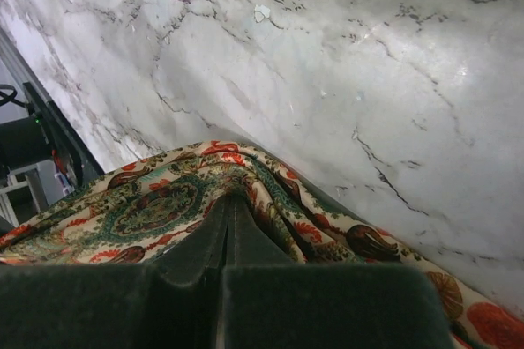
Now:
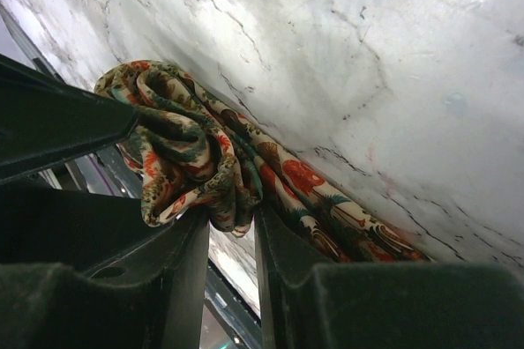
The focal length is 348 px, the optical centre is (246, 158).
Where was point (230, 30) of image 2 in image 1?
[407, 86]
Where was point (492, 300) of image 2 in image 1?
on the gripper
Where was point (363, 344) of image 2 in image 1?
on the gripper
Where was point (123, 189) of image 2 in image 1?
hidden
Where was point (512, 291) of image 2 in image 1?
on the gripper
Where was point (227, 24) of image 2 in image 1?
[402, 77]
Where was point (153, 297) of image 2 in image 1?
on the gripper
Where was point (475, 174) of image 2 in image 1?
out of view
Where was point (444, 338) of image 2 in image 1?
on the gripper
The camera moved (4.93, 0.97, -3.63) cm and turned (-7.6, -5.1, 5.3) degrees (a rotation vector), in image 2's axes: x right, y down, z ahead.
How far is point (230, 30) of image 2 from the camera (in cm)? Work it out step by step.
In image 1: (407, 86)
Lens distortion: small
With the camera's turn undone = (407, 86) rotated by (7.6, 5.1, -5.3) degrees = (444, 14)
Parallax in x = 444 - 230 = 214 px
Pixels from centre = 444 - 246 = 198 px
Depth = (focal length · move right - pixels from centre · move ahead) / parallax = (348 · 4.93 - 198 · (-3.63)) / 214 = (1715.64 - (-718.74)) / 214 = 2434.38 / 214 = 11.4 cm
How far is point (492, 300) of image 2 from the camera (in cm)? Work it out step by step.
In image 1: it moves with the camera, so can't triangulate
Depth by eye ≈ 3.2 cm
